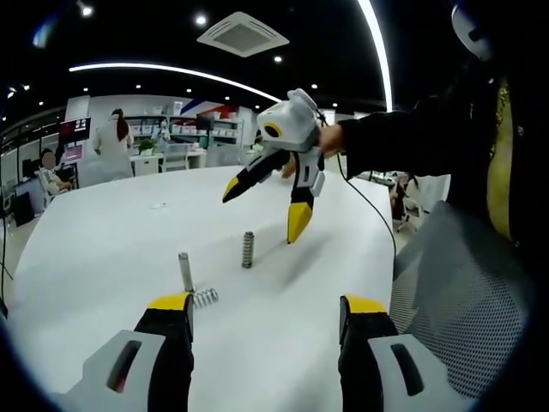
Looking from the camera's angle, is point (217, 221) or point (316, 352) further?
point (217, 221)

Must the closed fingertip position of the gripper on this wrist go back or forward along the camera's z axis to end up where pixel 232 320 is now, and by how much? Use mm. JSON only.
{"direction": "forward", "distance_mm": 58}

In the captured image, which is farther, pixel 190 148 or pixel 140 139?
pixel 140 139

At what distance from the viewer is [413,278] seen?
0.787 ft

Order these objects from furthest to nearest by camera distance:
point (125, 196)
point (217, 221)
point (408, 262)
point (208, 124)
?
point (208, 124)
point (125, 196)
point (217, 221)
point (408, 262)

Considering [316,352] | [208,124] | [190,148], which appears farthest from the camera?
[208,124]

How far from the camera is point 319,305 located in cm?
20.6

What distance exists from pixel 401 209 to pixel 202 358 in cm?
353.3

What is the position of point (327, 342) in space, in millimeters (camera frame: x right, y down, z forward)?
(61, 138, 152)

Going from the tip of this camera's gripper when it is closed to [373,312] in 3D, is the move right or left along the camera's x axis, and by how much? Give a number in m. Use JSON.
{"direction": "right", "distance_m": 0.053}

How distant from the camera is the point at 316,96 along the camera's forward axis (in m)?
4.54

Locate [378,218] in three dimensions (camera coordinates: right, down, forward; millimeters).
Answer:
(393, 16, 577)

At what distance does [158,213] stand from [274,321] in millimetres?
401

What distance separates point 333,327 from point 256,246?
0.20m

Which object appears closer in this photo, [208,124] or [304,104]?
[304,104]

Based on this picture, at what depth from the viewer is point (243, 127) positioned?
20.462 feet

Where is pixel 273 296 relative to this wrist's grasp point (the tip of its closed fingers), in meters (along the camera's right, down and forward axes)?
(0.000, 0.048, 0.103)

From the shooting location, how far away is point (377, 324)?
0.216 feet

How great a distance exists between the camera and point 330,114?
5.12 m

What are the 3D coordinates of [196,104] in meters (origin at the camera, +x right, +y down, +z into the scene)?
(-2.524, -3.720, 4.987)

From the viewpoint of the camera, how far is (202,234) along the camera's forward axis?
34.6 cm

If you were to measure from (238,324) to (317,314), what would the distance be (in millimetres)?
96

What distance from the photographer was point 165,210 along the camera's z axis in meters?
0.43

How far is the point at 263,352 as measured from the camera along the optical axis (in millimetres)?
140

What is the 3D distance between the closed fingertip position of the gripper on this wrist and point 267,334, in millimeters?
83

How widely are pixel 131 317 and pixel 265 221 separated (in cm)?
35.8

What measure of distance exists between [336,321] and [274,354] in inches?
3.42
